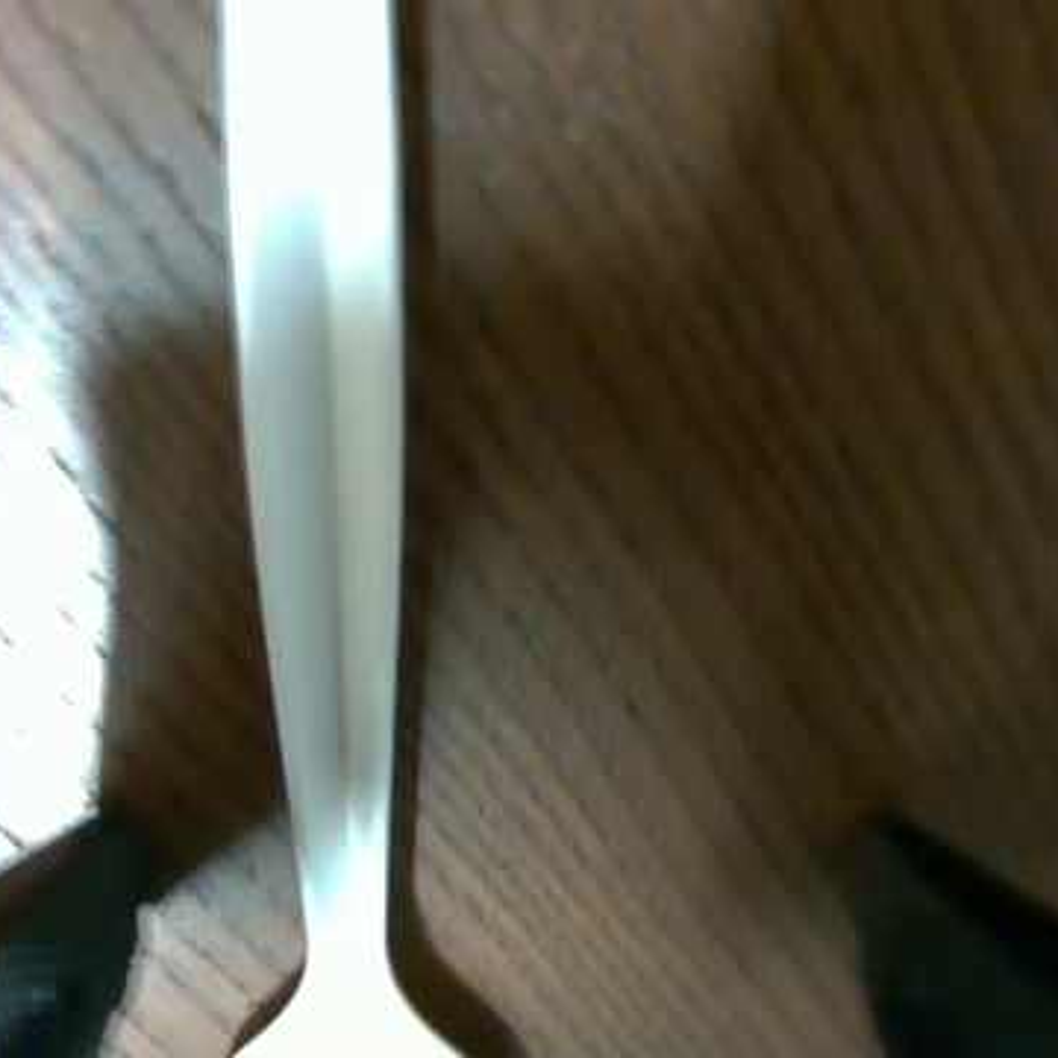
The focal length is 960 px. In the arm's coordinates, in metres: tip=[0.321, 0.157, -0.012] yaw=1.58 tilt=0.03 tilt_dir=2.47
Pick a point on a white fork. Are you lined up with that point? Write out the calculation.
White fork: at (312, 171)
Spot straight below the gripper: (475, 862)
Gap right in the image ≈ -0.011 m
Gap up in the image ≈ 0.066 m
Image right, in the arm's axes = (cos(yaw), sin(yaw)) = (cos(1.58), sin(1.58)) = (-0.009, 1.000)
Image up, in the arm's axes = (-sin(yaw), cos(yaw)) = (-1.000, -0.009)
Move = gap right × image right + gap up × image up = -0.011 × (-0.009, 1.000) + 0.066 × (-1.000, -0.009) = (-0.066, -0.012) m
Goal = tip + move = (0.321, 0.157) + (-0.066, -0.012) = (0.255, 0.145) m
Length of the move = √((-0.066)² + (-0.012)²) = 0.067 m
Lined up (within 0.02 m)? 0.067 ≥ 0.02, so no
